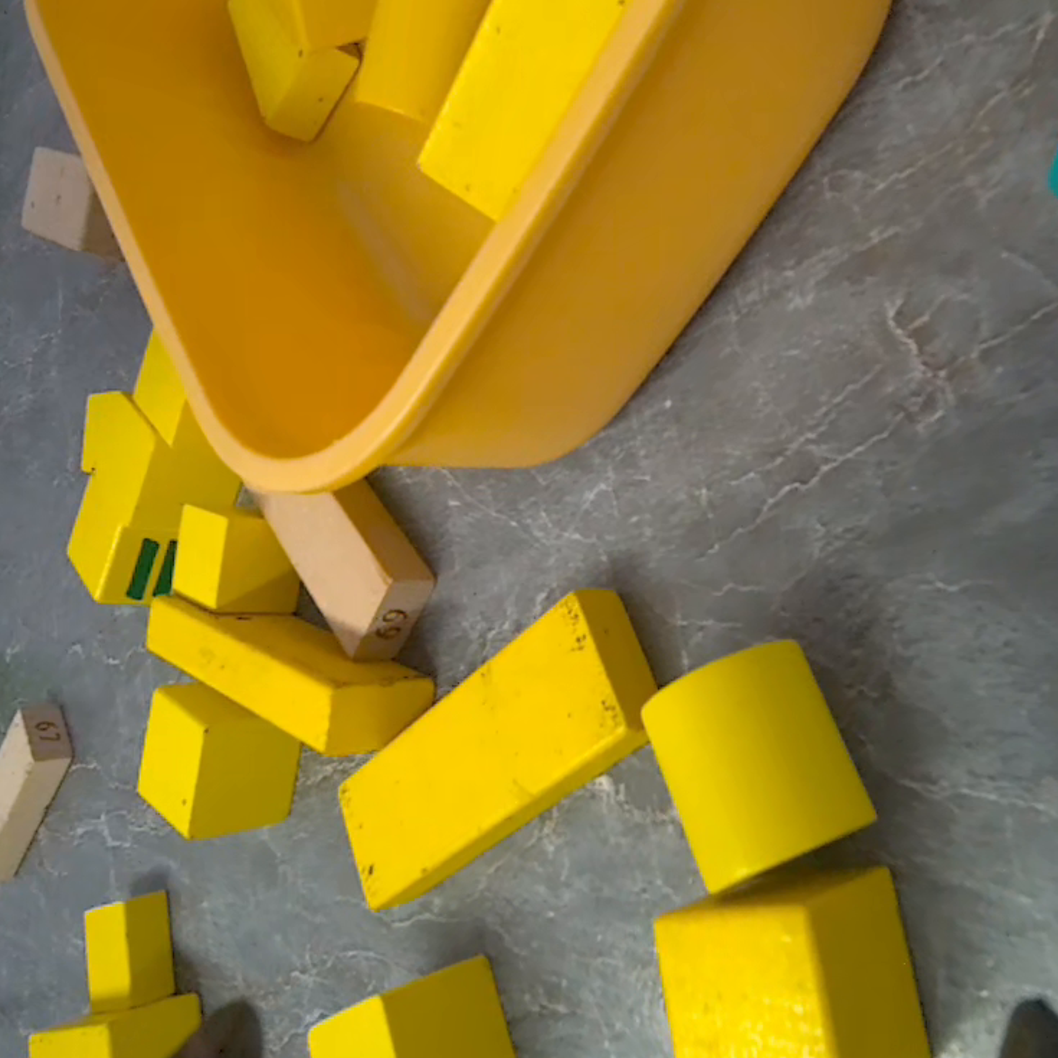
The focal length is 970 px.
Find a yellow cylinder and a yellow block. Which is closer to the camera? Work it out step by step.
Yellow cylinder: pixel (752, 757), depth ~ 15.3 cm
Yellow block: pixel (531, 727), depth ~ 19.8 cm
Depths: 15.3 < 19.8
Closer to the camera: yellow cylinder
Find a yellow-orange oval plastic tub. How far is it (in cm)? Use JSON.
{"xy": [369, 326], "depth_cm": 23.5}
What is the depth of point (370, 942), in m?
0.250
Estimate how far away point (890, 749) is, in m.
0.166
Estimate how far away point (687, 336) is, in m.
0.199
